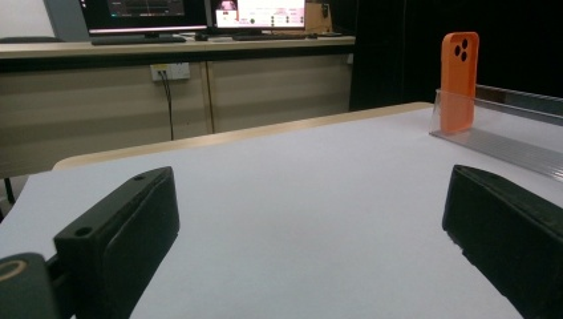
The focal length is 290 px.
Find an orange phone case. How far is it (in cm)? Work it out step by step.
Location: (460, 43)
Endpoints: (460, 32), (460, 130)
Apparent size = 130 − 32 = 98 px
Actual size ≈ 14.5 cm
Distance from the camera = focal length × actual size ÷ apparent size = 290 × 14.5 ÷ 98 = 42.9 cm
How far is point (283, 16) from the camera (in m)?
1.783
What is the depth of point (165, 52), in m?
1.222
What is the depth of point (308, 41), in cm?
133.2
